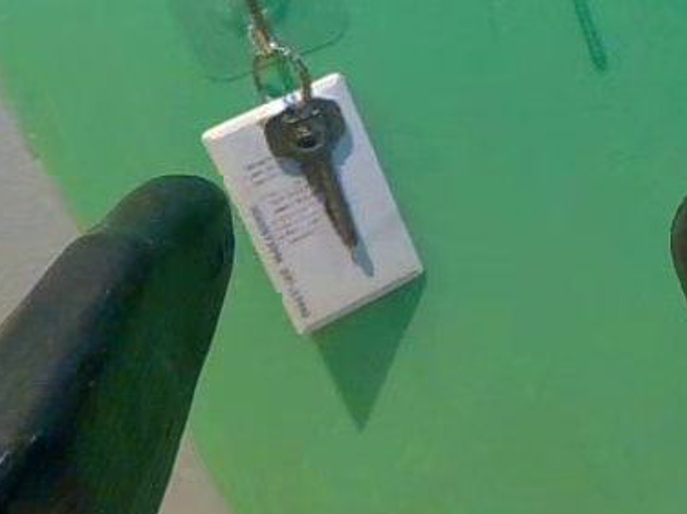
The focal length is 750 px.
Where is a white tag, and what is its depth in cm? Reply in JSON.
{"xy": [323, 278], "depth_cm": 26.3}
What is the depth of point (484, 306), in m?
0.279
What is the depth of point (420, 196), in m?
0.264
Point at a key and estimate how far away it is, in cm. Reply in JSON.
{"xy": [303, 136], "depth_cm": 24.6}
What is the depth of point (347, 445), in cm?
30.1
